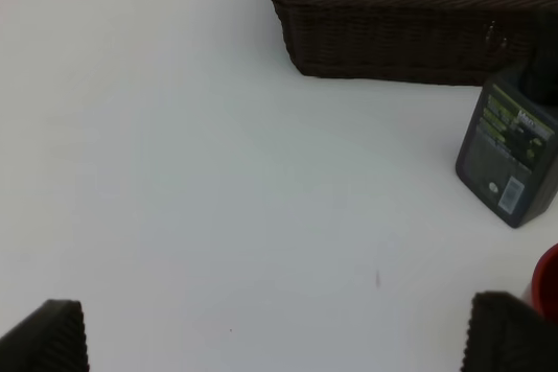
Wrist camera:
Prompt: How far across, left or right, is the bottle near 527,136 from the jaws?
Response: right 158 millimetres

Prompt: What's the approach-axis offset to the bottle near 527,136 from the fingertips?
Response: 254 millimetres

